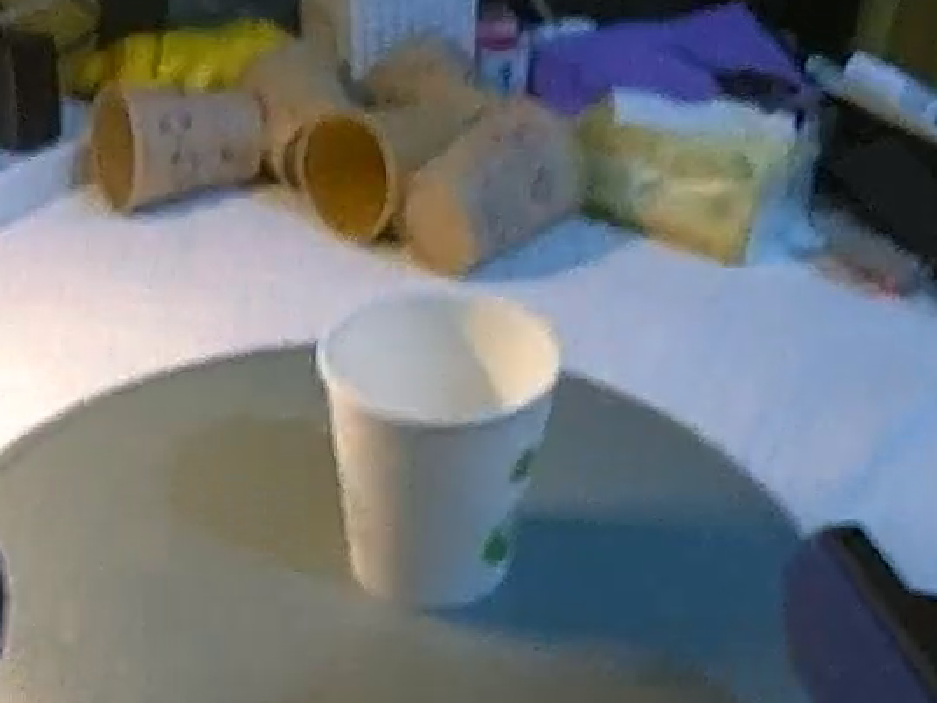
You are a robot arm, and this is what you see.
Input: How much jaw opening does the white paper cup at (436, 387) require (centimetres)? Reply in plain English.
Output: Best guess: 6.0 centimetres.
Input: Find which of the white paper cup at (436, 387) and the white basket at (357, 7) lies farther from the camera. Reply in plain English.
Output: The white basket is the more distant one.
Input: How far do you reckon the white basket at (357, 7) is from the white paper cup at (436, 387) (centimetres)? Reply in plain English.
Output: I'd say 36.8 centimetres.
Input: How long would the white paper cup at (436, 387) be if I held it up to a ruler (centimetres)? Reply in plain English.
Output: It's about 9.9 centimetres long.
